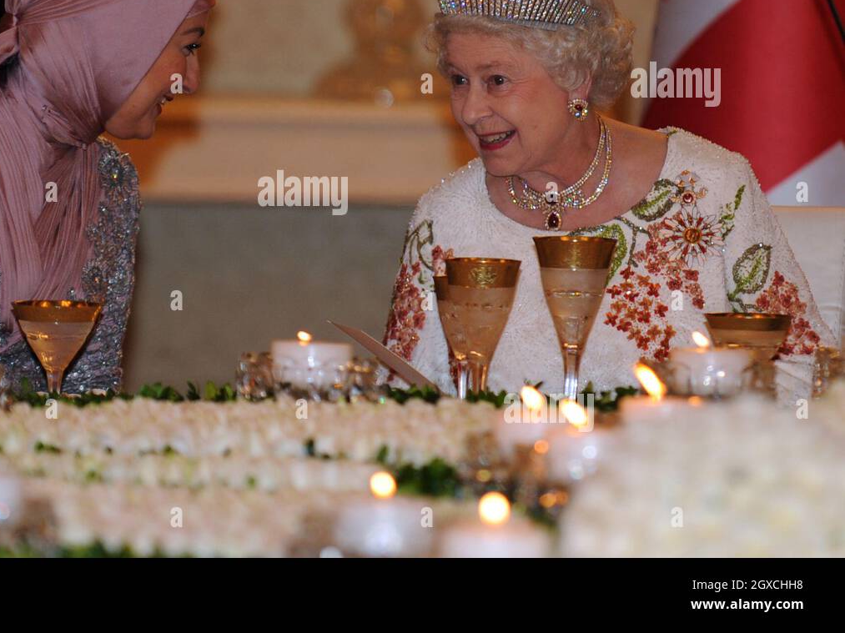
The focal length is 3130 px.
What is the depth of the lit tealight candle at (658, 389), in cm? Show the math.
Edge pixels: (620, 405), (701, 405)
True size ≈ 6.9 cm
Apparent size = 701 - 620 = 81 px
Depth = focal length × true size / apparent size = 3130 × 6.9 / 81 = 266.6 cm
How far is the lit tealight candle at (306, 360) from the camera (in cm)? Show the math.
Edge pixels: (270, 352), (352, 357)
True size ≈ 7.9 cm
Apparent size = √((352 - 270)² + (357 - 352)²) = 82 px
Depth = focal length × true size / apparent size = 3130 × 7.9 / 82 = 301.5 cm
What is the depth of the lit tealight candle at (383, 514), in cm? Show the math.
Edge pixels: (335, 517), (433, 516)
True size ≈ 7.7 cm
Apparent size = √((433 - 335)² + (517 - 516)²) = 98 px
Depth = focal length × true size / apparent size = 3130 × 7.7 / 98 = 245.9 cm
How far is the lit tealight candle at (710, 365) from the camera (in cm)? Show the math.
Edge pixels: (667, 365), (752, 365)
True size ≈ 7.7 cm
Apparent size = 752 - 667 = 85 px
Depth = focal length × true size / apparent size = 3130 × 7.7 / 85 = 283.5 cm
